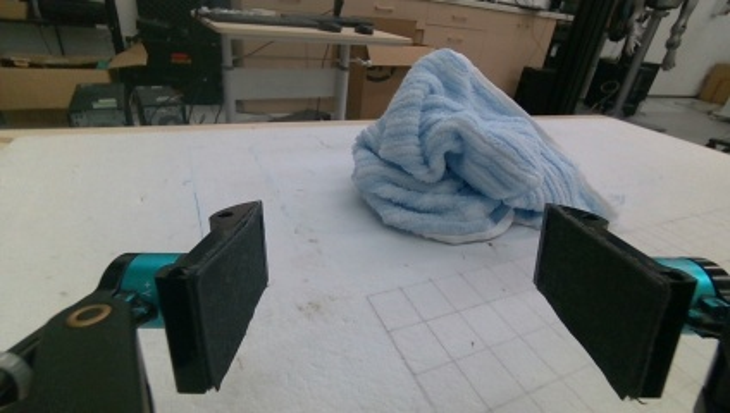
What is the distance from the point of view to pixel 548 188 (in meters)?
0.257

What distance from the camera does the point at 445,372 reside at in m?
0.154

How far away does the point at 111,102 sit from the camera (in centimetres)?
133.0

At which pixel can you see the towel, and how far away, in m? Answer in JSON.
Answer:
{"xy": [465, 162], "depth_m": 0.233}

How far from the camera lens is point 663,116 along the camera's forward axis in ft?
11.665

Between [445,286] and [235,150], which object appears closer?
[445,286]

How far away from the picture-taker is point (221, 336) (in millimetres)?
73

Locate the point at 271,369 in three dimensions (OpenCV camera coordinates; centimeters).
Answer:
(-3.7, 6.4, 14.7)

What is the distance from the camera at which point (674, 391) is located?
158 millimetres

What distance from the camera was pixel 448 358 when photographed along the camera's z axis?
0.161 metres

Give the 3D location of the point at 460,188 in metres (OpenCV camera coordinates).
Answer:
(0.064, -0.012, 0.250)

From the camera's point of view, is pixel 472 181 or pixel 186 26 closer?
pixel 472 181

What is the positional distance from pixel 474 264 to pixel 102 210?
0.755 ft

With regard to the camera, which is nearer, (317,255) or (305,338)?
(305,338)

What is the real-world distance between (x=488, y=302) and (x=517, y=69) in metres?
3.346

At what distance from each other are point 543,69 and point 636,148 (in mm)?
2873

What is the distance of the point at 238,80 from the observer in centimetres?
176.9

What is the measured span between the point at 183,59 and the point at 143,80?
0.964ft
